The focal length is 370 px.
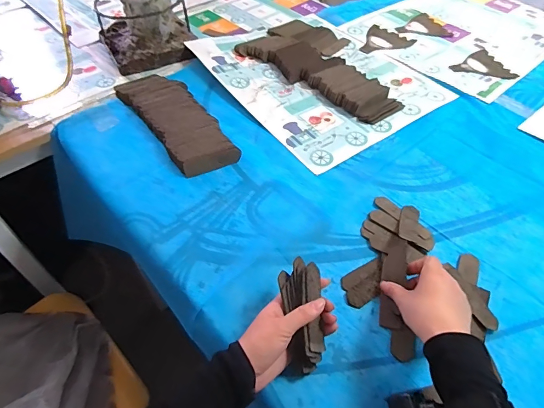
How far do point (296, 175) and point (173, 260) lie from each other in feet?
0.779

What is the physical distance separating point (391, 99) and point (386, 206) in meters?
0.269

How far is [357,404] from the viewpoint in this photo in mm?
394

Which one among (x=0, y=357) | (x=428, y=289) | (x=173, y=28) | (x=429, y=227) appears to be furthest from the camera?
(x=173, y=28)

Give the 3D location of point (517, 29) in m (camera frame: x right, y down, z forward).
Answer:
(0.609, -0.431, 0.911)

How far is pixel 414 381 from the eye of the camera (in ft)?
1.328

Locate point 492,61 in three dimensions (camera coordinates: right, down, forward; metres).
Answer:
(0.494, -0.318, 0.822)

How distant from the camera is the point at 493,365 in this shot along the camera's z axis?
41.6 cm

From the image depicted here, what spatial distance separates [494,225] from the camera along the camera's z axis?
0.541m

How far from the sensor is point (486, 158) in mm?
622

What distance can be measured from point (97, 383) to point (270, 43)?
78.4cm

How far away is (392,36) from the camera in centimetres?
89.0

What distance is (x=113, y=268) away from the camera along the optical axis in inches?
46.30

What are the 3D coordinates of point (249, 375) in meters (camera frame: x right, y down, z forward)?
(-0.022, 0.171, 0.366)

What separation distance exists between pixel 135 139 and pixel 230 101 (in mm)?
197

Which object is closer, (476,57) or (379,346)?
(379,346)

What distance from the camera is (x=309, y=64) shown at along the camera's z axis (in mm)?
773

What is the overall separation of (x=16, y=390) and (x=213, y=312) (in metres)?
0.446

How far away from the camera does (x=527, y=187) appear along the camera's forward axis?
578 millimetres

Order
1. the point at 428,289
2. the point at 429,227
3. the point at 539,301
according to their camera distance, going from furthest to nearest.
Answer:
the point at 429,227, the point at 539,301, the point at 428,289

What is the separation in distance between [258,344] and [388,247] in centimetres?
23.0

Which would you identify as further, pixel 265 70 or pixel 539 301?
pixel 265 70
